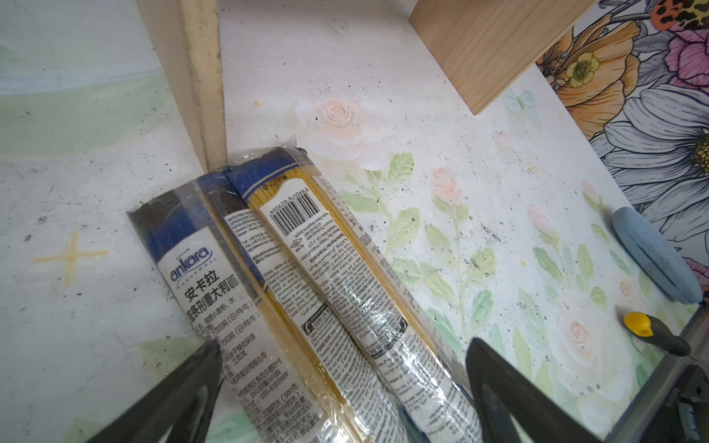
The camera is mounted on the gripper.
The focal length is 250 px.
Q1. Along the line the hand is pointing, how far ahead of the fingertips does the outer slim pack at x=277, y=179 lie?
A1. Approximately 10.9cm.

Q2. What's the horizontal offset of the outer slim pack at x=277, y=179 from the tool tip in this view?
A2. Left: 4.7cm.

